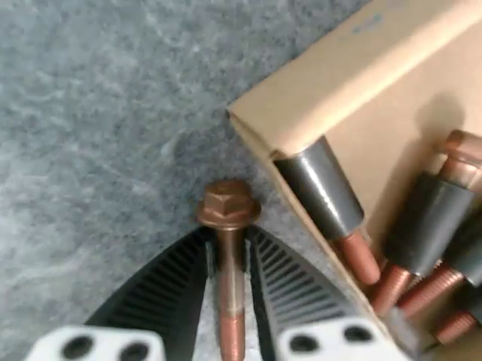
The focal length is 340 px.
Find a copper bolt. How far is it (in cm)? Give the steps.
Location: (444, 278)
Edge pixels: (401, 308), (455, 270)
Size in the image = sqrt((455 - 401)^2 + (308 - 270)^2) = 66 px
Real size ≈ 2.6 cm
Depth = focal length * real size / size in the image = 340 * 2.6 / 66 = 13.4 cm
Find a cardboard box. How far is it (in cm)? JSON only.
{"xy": [407, 86], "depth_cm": 11.0}
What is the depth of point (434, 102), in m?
0.113
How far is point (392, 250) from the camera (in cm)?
13.1
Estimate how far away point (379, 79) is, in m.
0.076
